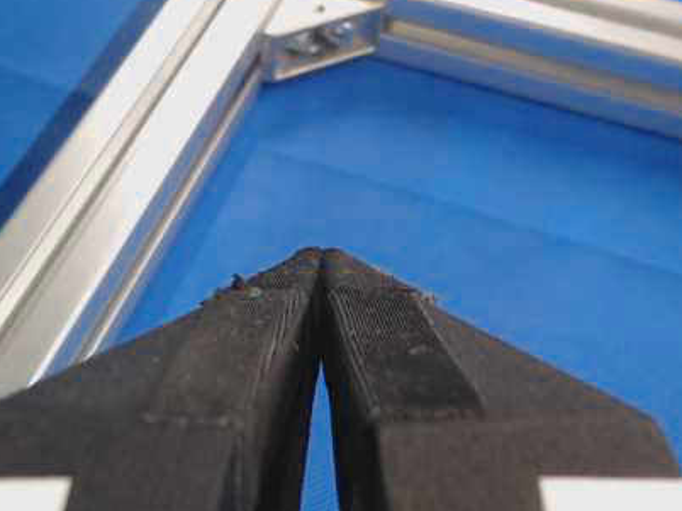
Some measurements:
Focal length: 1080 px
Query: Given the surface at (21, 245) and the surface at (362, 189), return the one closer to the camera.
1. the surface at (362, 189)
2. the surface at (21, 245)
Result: 2. the surface at (21, 245)
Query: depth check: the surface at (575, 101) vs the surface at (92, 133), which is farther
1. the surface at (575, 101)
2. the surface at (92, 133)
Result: 1. the surface at (575, 101)
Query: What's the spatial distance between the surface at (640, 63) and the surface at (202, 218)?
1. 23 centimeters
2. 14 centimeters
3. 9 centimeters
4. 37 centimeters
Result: 2. 14 centimeters
